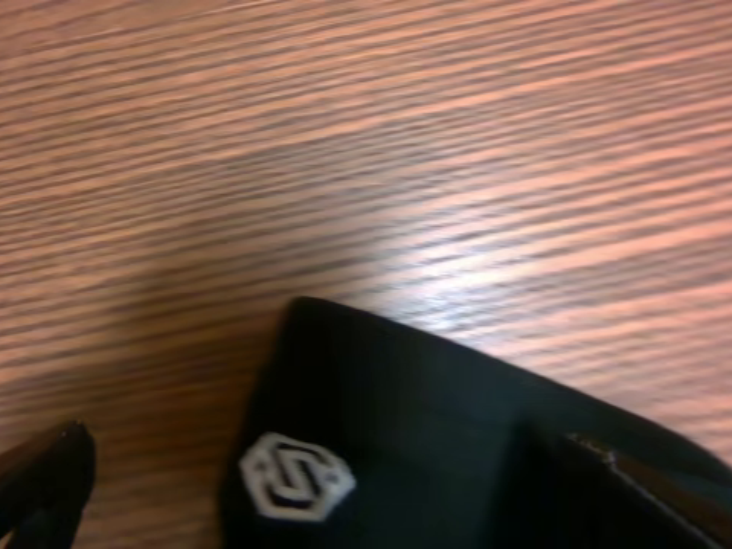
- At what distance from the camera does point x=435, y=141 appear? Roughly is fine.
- 122 millimeters
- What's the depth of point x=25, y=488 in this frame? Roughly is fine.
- 71 millimeters
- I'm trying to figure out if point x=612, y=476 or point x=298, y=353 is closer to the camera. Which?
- point x=612, y=476
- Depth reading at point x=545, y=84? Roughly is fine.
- 125 millimeters
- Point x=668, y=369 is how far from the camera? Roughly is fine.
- 120 millimeters
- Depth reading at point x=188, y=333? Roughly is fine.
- 114 millimeters
